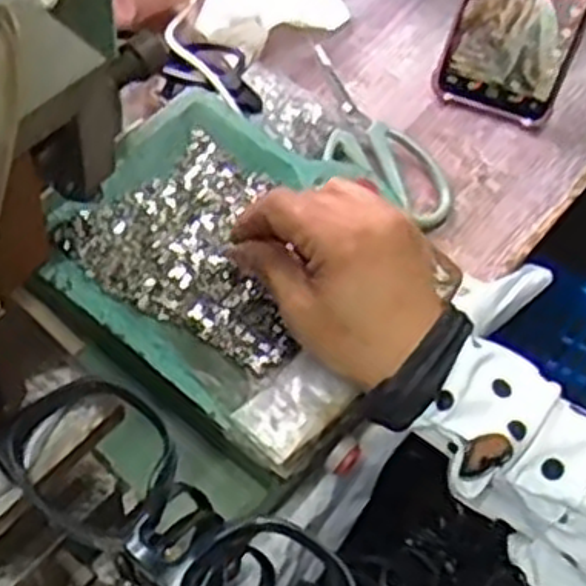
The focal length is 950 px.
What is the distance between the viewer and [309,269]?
0.436 m

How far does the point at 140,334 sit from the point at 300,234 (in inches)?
3.73

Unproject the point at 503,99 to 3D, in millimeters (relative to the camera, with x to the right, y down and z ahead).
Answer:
(138, -128, 651)

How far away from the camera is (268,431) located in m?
0.434

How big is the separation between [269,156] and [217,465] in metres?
0.176

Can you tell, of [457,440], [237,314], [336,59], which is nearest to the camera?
[457,440]

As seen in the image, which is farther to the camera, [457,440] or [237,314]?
[237,314]

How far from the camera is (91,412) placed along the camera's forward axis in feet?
1.020

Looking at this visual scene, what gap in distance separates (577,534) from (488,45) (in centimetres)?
34.1

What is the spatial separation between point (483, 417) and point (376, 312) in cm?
6.4

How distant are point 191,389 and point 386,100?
0.295 meters

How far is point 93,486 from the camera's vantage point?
1.187ft

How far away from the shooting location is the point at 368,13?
69.9cm

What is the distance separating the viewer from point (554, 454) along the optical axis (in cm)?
42.1

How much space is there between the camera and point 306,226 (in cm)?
42.6

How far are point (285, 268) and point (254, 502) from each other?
11.3cm

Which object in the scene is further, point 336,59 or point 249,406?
point 336,59

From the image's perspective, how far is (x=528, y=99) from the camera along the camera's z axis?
0.644 m

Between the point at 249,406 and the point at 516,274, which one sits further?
the point at 516,274

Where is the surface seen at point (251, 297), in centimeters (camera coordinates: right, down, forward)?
(-2.2, 0.3, 48.7)

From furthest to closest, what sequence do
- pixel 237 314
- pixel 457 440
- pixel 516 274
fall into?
1. pixel 516 274
2. pixel 237 314
3. pixel 457 440

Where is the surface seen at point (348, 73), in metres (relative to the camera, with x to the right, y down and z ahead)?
(0.037, -0.153, 0.674)

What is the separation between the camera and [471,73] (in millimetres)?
648
